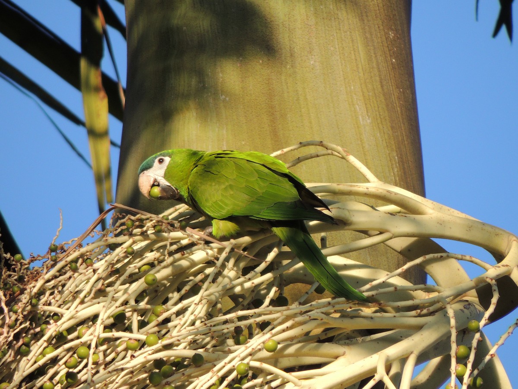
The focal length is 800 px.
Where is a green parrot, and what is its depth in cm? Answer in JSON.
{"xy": [245, 200], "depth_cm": 85.8}
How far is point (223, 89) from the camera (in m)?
0.941
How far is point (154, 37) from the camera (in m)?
0.994
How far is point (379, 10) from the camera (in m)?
1.031
